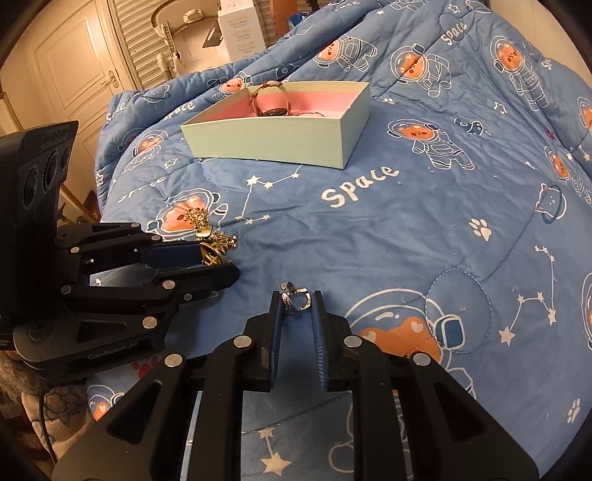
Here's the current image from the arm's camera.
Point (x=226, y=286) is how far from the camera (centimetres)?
around 13.5cm
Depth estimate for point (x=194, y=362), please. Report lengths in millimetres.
around 69mm
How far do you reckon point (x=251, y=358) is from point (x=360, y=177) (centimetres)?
around 15.9cm
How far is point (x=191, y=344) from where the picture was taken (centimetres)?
around 11.2cm
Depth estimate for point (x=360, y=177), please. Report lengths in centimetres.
around 18.0cm
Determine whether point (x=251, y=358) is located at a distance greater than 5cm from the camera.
yep
